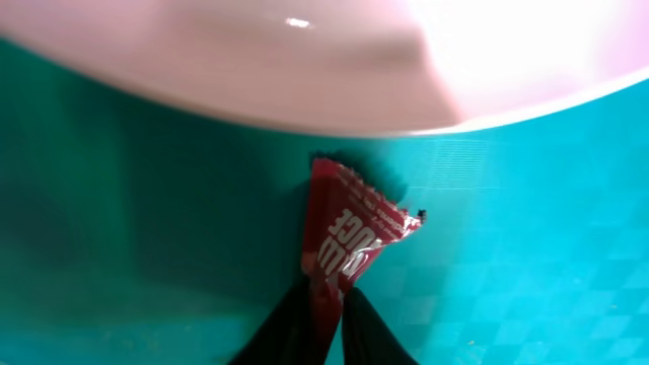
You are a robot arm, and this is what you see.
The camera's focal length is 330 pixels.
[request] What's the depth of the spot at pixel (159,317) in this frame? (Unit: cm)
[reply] 9.4 centimeters
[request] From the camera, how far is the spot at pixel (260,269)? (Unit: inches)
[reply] 3.4 inches
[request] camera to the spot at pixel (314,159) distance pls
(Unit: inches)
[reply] 2.8 inches
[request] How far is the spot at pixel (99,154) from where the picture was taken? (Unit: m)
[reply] 0.070 meters
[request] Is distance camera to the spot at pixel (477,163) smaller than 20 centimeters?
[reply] yep
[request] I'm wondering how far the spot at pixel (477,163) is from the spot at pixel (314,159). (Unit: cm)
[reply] 4.0 centimeters
